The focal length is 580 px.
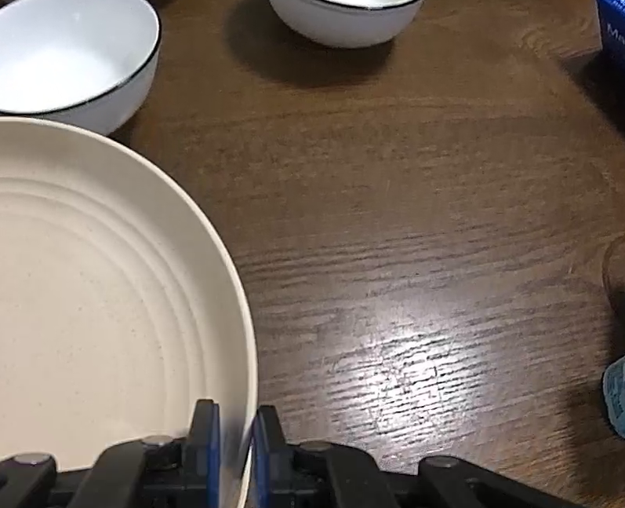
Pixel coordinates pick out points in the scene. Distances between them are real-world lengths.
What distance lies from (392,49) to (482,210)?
0.463ft

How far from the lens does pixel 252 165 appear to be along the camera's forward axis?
32.8 cm

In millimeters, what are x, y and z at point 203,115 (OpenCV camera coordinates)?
(-65, -84, 343)

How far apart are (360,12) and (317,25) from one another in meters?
0.033

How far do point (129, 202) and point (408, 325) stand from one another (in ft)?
0.532

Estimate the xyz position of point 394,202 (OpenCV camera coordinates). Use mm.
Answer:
(47, -29, 328)

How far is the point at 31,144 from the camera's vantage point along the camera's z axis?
0.581 ft

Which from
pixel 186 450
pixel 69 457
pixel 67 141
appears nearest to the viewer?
pixel 186 450

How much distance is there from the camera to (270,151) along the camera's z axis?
1.095 feet

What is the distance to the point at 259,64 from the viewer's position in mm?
372

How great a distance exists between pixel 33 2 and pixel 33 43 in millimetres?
26

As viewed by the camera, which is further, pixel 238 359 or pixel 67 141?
pixel 67 141

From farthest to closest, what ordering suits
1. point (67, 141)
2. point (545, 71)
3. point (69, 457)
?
1. point (545, 71)
2. point (67, 141)
3. point (69, 457)

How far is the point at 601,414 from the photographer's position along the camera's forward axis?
279mm

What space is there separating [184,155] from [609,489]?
0.298 meters

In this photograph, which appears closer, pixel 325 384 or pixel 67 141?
pixel 67 141

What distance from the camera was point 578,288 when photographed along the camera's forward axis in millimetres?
317

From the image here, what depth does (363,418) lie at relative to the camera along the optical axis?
26.2 centimetres

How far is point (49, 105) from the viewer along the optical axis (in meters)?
0.315

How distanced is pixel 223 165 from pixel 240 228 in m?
0.044

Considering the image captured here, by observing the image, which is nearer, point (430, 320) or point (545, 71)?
point (430, 320)

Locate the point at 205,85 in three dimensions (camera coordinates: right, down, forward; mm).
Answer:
(-66, -108, 356)

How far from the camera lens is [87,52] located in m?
0.326
